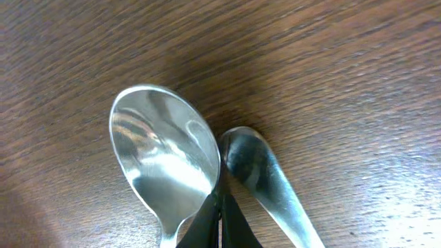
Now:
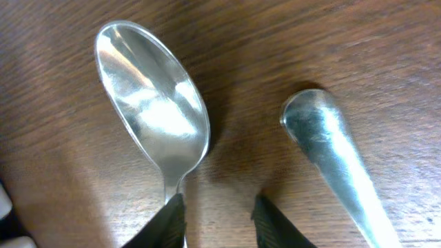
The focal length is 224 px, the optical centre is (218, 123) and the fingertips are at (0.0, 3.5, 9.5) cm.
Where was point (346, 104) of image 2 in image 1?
[270, 137]
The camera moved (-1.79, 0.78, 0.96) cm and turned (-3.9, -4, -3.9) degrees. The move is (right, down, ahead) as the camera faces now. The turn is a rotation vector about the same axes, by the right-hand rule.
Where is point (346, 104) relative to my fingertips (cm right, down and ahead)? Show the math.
Match in image 1: (270, 137)
Lens distortion: small
Corrected for the turn = (270, 137) rotated by (3.9, 4, 3.9) degrees = (286, 126)
Parallax in x = 286 - 346 = -60 px
Pixels from centre = 286 - 218 = 68 px
Depth = (focal length * move right - pixels from centre * move ahead) / parallax = (224 * (-1.79) - 68 * 0.96) / (-60) = (-400.96 - 65.28) / (-60) = -466.24 / (-60) = 7.8 cm
Right of the camera = (x - centre x) * depth / focal length = (346 - 218) * 7.8 / 224 = 4.5 cm
Down from the camera = (y - centre y) * depth / focal length = (104 - 123) * 7.8 / 224 = -0.7 cm
From the fingertips = (right, down, depth) - fingertips = (4.5, -0.7, 7.8) - (0.0, 3.5, 9.5) = (4.5, -4.2, -1.7) cm
Between the fingers? no
